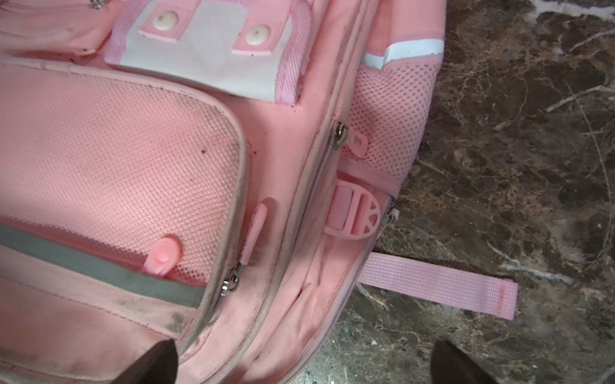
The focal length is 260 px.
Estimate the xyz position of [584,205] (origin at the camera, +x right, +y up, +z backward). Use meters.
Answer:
(0.205, -0.010, -0.198)

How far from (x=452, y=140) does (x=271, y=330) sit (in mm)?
192

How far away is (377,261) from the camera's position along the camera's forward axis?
0.684 ft

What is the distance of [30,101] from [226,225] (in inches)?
5.49

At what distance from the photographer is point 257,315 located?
5.23 inches

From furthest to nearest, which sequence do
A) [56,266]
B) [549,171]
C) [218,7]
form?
1. [549,171]
2. [218,7]
3. [56,266]

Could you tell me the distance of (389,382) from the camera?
0.196 metres

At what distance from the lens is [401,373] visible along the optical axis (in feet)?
0.644

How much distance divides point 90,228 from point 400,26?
0.703ft

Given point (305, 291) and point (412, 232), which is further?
point (412, 232)

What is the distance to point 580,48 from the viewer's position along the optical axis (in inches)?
8.40

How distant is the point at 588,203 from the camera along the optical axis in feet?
0.648

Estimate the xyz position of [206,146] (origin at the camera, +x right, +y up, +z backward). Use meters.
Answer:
(-0.051, 0.021, -0.130)

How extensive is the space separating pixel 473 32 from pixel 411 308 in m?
0.217

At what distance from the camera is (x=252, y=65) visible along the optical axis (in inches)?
5.76

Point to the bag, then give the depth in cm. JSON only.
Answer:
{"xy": [93, 146], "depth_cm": 13.8}

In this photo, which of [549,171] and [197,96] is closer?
[197,96]

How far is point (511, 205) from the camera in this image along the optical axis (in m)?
0.204
